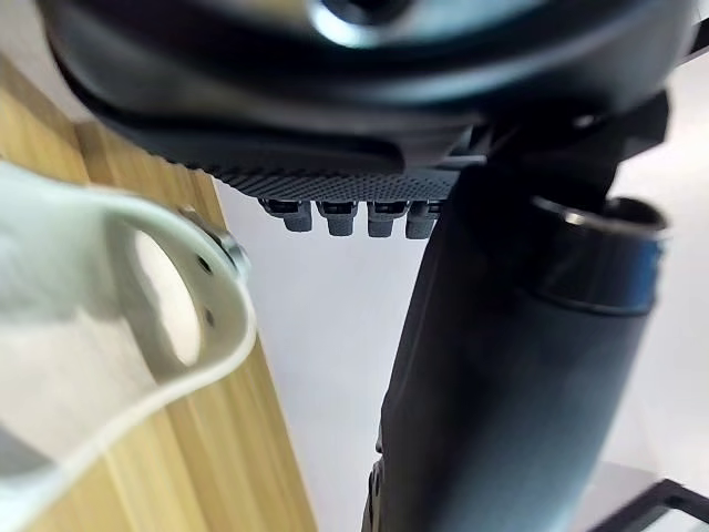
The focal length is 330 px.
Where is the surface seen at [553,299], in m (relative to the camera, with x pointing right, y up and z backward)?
(0.025, -0.003, -0.044)

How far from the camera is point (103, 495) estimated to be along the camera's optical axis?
0.168m

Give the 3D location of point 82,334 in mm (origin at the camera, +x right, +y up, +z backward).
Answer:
(-146, -28, -169)

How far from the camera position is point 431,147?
2.03 inches

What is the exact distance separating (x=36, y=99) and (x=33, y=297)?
5.69 inches

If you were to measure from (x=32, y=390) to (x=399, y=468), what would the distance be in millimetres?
163

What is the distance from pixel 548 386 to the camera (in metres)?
0.046

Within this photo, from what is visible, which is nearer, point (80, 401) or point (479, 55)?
point (479, 55)

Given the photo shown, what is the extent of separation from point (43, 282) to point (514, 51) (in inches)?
6.60

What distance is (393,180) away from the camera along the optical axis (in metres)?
0.067

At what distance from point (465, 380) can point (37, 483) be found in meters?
0.161

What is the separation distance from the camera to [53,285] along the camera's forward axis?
4.70 inches

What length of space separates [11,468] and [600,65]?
0.625 feet

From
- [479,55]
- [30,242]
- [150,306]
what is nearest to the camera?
[479,55]

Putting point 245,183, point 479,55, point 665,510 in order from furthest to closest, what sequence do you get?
point 665,510 → point 245,183 → point 479,55

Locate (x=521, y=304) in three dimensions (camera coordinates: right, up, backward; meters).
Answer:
(0.021, -0.003, -0.045)

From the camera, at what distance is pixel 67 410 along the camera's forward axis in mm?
145

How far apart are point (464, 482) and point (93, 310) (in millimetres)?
205

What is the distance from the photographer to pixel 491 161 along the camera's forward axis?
0.160ft

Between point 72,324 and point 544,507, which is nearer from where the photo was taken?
point 544,507

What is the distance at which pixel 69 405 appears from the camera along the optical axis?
14.7 centimetres

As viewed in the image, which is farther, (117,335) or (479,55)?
(117,335)

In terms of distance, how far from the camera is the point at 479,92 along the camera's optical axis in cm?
4.0
